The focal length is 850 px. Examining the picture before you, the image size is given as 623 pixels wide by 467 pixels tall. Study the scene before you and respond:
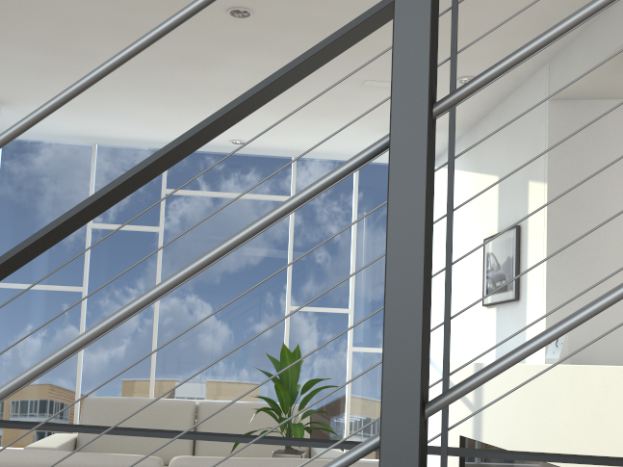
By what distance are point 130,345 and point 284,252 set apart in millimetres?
1379

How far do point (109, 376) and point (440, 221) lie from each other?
2.75 meters

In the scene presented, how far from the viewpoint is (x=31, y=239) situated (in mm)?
1125

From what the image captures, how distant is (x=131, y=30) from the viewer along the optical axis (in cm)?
425

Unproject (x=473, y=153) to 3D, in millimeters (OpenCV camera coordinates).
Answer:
(1067, -525, 5689)

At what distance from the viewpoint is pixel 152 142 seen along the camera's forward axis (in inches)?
254

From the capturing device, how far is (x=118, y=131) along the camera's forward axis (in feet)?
20.3

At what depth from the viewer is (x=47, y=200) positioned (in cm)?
651

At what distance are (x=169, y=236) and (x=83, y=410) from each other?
215 centimetres

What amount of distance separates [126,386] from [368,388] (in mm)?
1853

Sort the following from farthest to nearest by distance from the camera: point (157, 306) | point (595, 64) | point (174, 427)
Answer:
point (157, 306)
point (174, 427)
point (595, 64)

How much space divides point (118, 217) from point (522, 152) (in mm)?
3209

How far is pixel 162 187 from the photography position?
6601 millimetres

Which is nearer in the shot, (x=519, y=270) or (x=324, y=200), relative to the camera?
(x=519, y=270)

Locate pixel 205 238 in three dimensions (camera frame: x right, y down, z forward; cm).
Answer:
(-82, 4, 661)

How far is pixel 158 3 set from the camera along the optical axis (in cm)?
392

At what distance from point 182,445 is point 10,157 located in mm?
3059

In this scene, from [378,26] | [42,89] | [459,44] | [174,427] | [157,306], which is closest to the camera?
[378,26]

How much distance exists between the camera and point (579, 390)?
10.3 feet

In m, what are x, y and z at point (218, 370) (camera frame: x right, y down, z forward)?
(-0.72, 1.05, 6.48)

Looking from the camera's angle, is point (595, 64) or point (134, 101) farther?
point (134, 101)

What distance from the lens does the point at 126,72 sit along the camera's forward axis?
489cm

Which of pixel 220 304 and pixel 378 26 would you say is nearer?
pixel 378 26
